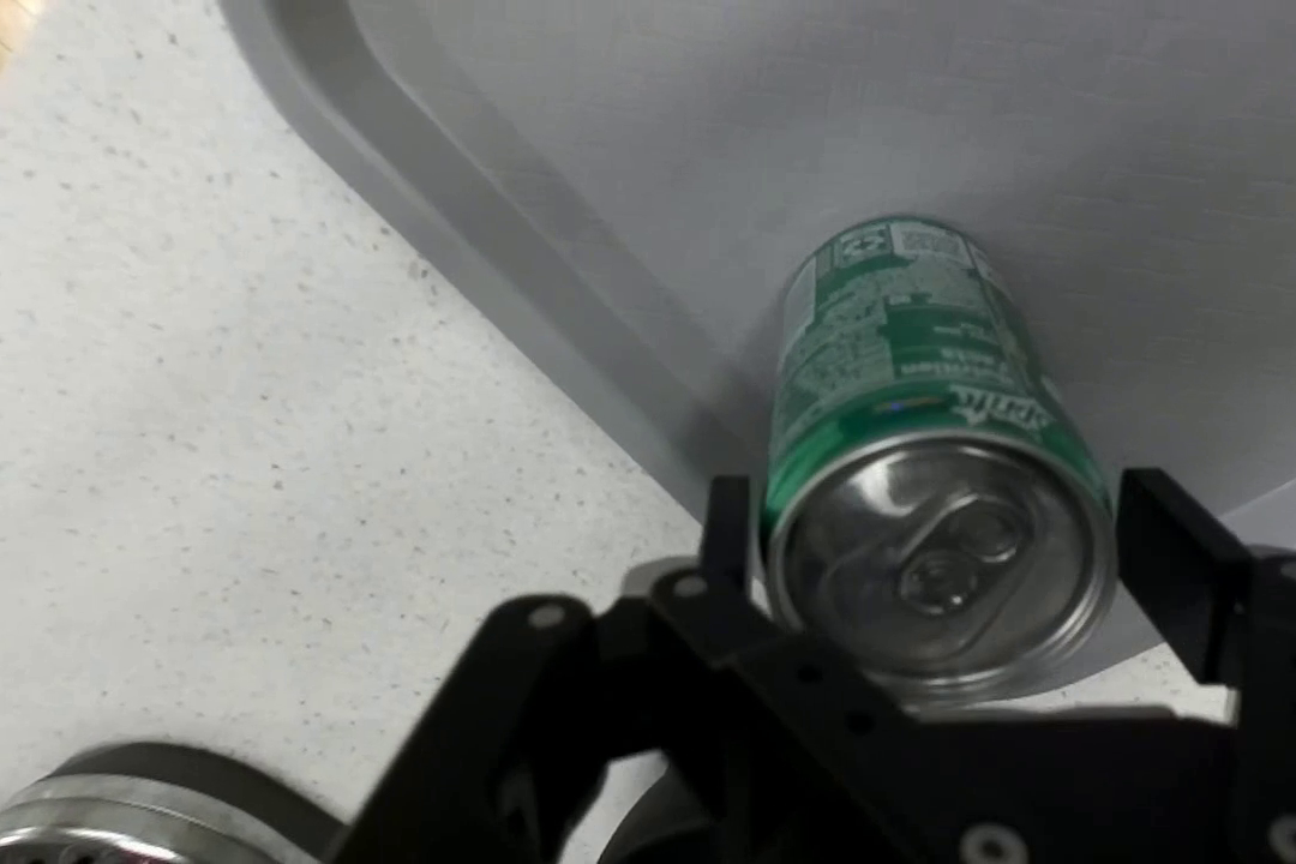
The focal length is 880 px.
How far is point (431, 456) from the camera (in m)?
0.259
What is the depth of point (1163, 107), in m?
0.197
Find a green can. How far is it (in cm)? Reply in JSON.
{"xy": [928, 413], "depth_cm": 13.1}
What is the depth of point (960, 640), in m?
0.146
